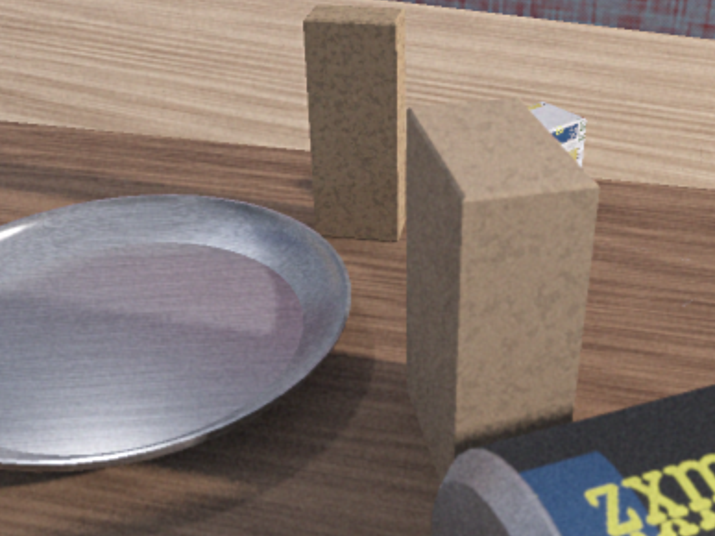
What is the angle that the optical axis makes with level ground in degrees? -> About 31 deg.
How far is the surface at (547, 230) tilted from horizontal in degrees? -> About 90 deg.
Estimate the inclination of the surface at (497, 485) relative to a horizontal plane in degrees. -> About 47 deg.
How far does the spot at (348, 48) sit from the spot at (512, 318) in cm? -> About 13.7 centimeters.
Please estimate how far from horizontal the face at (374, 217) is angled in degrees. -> About 90 deg.
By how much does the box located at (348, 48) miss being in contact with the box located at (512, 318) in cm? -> About 8.2 centimeters.
